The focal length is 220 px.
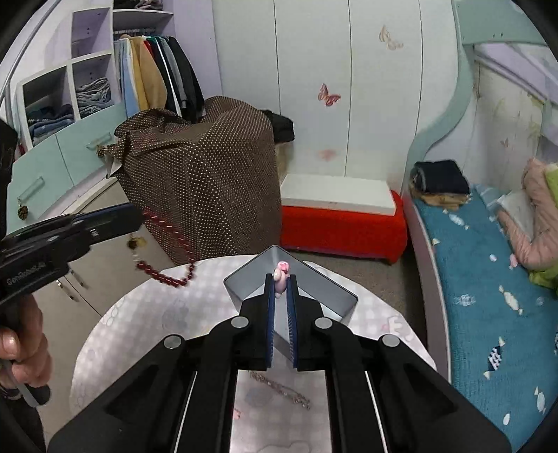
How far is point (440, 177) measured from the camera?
855mm

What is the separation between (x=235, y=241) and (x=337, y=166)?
33.13 inches

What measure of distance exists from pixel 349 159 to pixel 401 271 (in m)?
0.74

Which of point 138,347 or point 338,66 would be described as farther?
point 338,66

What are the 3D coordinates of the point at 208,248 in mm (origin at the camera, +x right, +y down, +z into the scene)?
(-246, 78, 725)

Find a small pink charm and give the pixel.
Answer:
(281, 274)

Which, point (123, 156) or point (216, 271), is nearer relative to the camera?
point (216, 271)

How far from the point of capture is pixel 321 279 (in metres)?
0.25

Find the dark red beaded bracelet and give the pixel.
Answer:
(163, 251)

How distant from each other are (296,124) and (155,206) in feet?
2.86

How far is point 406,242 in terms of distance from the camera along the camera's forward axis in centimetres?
103.7

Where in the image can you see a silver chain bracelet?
[279, 387]

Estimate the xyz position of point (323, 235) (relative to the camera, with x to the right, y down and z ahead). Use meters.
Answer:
(0.241, 0.051, 1.149)

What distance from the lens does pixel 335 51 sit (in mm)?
823

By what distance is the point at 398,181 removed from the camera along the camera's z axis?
1183 millimetres

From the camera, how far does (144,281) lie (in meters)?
0.87

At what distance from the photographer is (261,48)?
2.929 ft

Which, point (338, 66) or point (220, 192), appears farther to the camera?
point (338, 66)

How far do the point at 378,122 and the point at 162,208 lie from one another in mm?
1149

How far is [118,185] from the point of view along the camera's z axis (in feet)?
2.28
